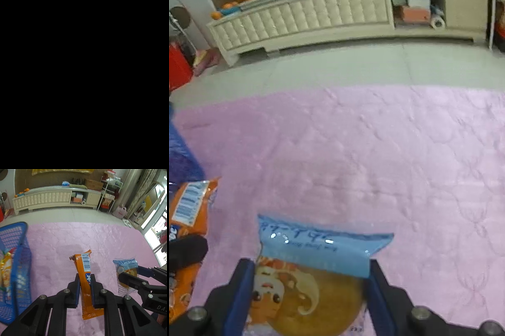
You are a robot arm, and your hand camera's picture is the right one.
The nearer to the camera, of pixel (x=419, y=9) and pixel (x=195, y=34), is pixel (x=419, y=9).
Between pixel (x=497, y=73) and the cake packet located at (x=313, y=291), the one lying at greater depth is pixel (x=497, y=73).
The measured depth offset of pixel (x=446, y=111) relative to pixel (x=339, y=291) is twenty-four centimetres.
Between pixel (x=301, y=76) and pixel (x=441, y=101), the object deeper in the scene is pixel (x=301, y=76).
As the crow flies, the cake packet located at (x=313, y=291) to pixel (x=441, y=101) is thirty-five centimetres.
